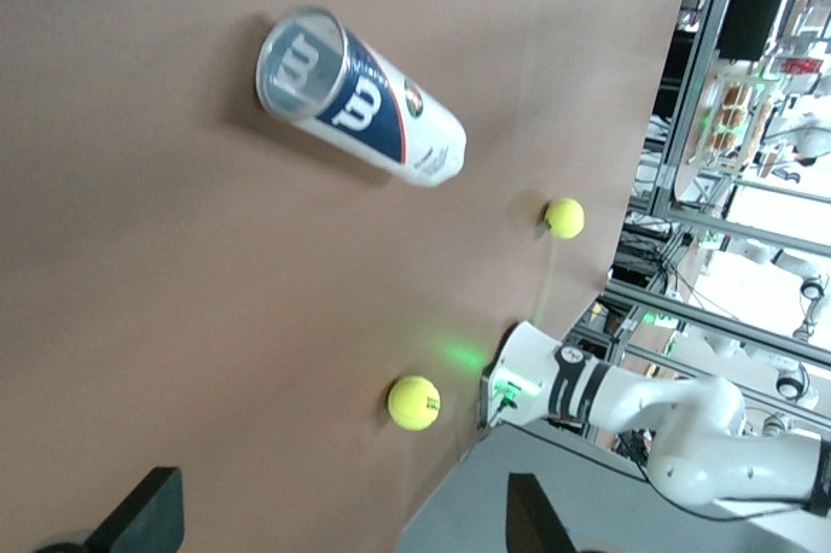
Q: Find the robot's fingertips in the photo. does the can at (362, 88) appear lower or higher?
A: Higher
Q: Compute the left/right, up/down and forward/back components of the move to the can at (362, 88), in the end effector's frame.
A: Left: 2 mm, up: 184 mm, forward: 228 mm
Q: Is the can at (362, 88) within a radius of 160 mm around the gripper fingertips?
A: No
